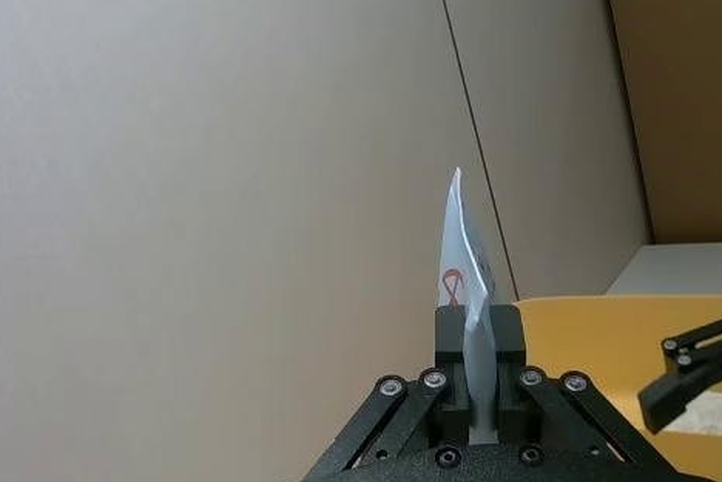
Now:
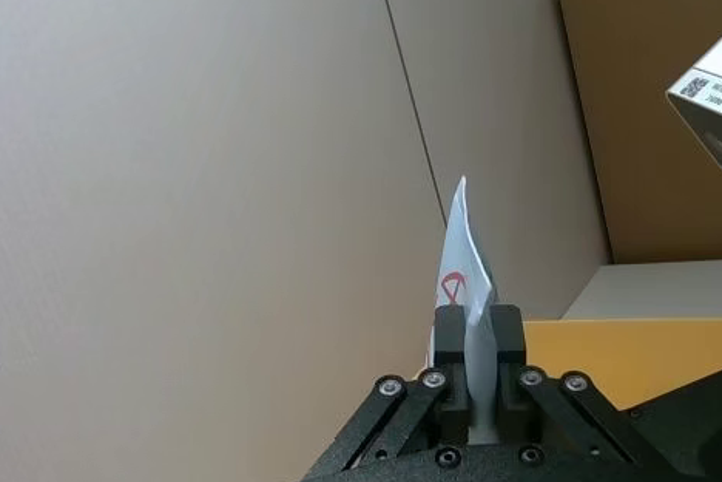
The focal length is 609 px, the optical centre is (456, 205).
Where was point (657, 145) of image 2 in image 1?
[703, 124]
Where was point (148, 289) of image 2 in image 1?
[218, 253]
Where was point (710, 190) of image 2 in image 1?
out of view
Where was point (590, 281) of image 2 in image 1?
[631, 260]
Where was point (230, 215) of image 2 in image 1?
[292, 183]
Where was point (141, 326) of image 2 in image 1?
[211, 288]
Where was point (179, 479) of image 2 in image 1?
[247, 435]
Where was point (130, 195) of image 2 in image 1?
[201, 161]
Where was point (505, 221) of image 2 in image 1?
[550, 198]
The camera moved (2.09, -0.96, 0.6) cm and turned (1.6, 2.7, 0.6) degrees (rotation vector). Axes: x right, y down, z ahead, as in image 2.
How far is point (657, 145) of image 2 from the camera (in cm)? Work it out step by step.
Same point in image 1: (703, 124)
Lens distortion: small
Without the rotation = (703, 124) rotated by (-1.6, -2.7, -0.6) degrees = (669, 140)
Parallax in x = 669 - 657 = 12 px
Pixels from centre = 669 - 456 = 213 px
Depth = (focal length * move right - pixels from centre * move ahead) / parallax = (609 * 2.09 - 213 * 0.6) / 12 = (1272.81 - 127.8) / 12 = 1145.01 / 12 = 95.4 cm
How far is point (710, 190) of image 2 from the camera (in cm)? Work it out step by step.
Same point in image 1: out of view, so can't triangulate
Estimated depth ~ 93.4 cm
